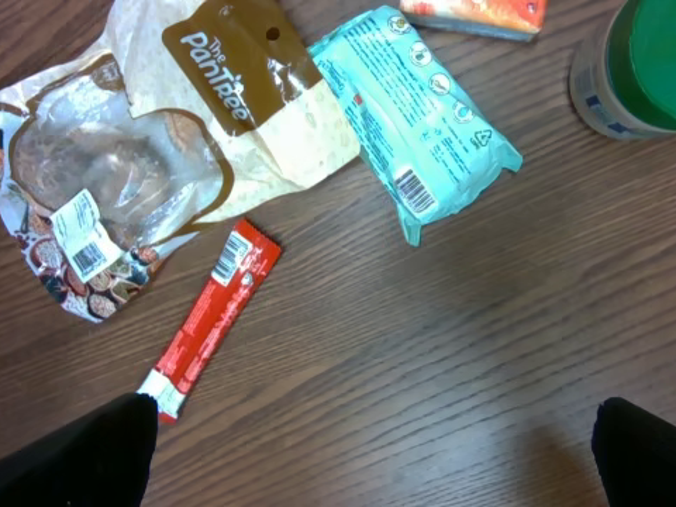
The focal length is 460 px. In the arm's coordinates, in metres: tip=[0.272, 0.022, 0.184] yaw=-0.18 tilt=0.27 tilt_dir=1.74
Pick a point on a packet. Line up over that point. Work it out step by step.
Packet: at (435, 154)
Where the gripper would land: (409, 253)
Offset right in the image ~ 0.014 m
Offset up in the image ~ 0.061 m
Image right, in the arm's axes = (cos(yaw), sin(yaw)) = (cos(-0.18), sin(-0.18)) = (0.984, -0.179)
Image up, in the arm's axes = (-sin(yaw), cos(yaw)) = (0.179, 0.984)
Move = offset right * image right + offset up * image up = 0.014 * (0.984, -0.179) + 0.061 * (0.179, 0.984) = (0.025, 0.058) m
Target = tip + move = (0.272, 0.022) + (0.025, 0.058) = (0.297, 0.080) m
Length of the move = sqrt(0.025**2 + 0.058**2) = 0.063 m
Lined up already (within 0.02 m)? 0.063 >= 0.02, so no
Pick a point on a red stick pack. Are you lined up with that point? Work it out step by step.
Red stick pack: at (248, 259)
Where the gripper would land: (409, 253)
Offset right in the image ~ -0.101 m
Offset up in the image ~ -0.005 m
Image right, in the arm's axes = (cos(yaw), sin(yaw)) = (cos(-0.18), sin(-0.18)) = (0.984, -0.179)
Image up, in the arm's axes = (-sin(yaw), cos(yaw)) = (0.179, 0.984)
Move = offset right * image right + offset up * image up = -0.101 * (0.984, -0.179) + (-0.005) * (0.179, 0.984) = (-0.100, 0.013) m
Target = tip + move = (0.272, 0.022) + (-0.100, 0.013) = (0.172, 0.035) m
Length of the move = sqrt((-0.100)**2 + 0.013**2) = 0.101 m
Lined up (within 0.02 m)? 0.101 >= 0.02, so no
